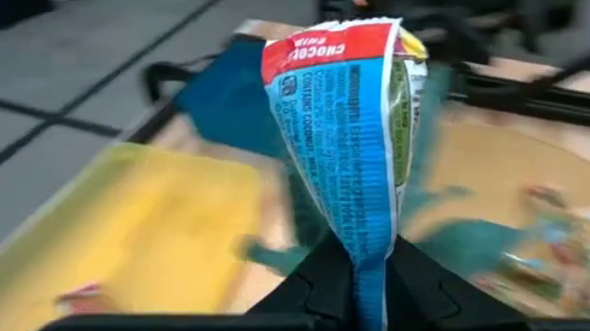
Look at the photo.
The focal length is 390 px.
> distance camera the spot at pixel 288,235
45.1 centimeters
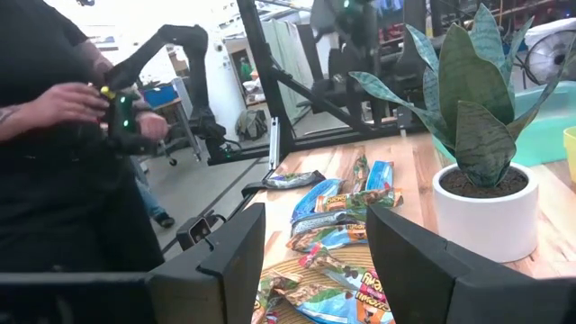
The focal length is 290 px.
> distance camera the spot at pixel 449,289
6.0 centimeters
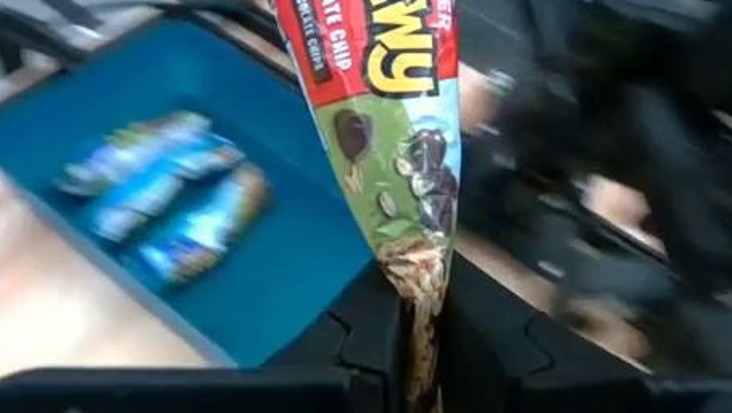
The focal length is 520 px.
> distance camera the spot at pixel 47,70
43.4 centimeters
